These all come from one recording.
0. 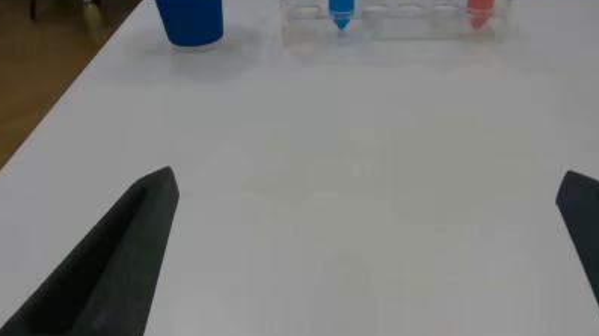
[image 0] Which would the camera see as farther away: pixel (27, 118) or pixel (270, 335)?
Pixel (27, 118).

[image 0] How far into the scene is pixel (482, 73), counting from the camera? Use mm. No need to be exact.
Roughly 465 mm.

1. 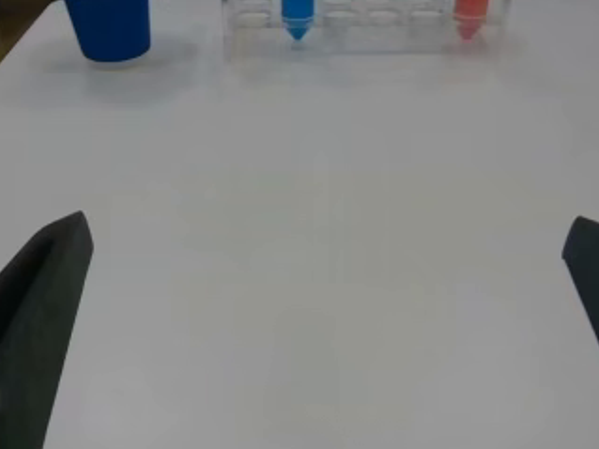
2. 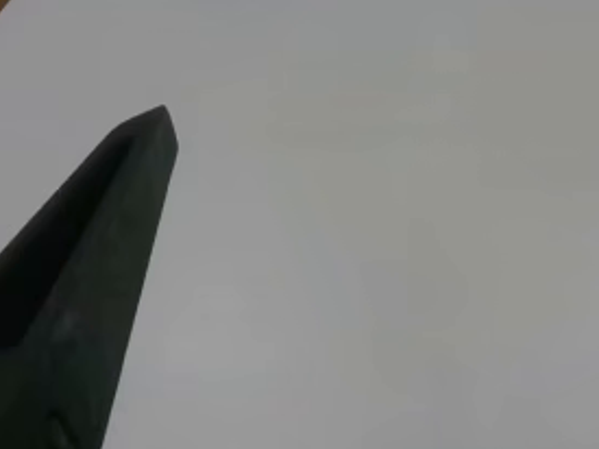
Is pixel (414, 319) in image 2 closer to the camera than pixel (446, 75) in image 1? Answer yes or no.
Yes.

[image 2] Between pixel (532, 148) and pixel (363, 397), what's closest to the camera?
Pixel (363, 397).

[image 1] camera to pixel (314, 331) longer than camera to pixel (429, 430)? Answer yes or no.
Yes.

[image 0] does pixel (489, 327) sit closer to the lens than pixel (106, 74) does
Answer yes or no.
Yes.

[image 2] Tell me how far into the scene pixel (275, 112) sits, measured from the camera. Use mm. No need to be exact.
Roughly 357 mm.

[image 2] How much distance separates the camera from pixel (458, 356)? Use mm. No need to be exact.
Roughly 252 mm.

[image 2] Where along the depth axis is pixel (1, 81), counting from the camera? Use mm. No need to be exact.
Roughly 398 mm.

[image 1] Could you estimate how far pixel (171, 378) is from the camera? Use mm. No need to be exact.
Roughly 267 mm.

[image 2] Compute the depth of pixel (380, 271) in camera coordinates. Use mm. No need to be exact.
Roughly 282 mm.

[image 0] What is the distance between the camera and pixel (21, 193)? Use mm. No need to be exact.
Roughly 355 mm.

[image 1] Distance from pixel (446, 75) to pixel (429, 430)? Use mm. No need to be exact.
Roughly 333 mm.

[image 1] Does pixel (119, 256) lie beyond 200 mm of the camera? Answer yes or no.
Yes.

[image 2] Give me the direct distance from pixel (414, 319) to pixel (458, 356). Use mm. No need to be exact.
Roughly 22 mm.

